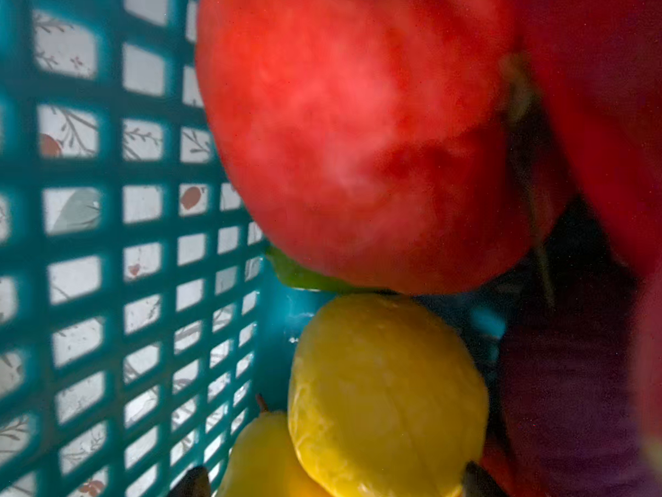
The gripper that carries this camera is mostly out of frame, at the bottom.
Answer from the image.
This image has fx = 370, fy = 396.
the yellow fruit at (375, 467) alignment move from the tool axis: Right: 1.1 centimeters; up: 0.8 centimeters.
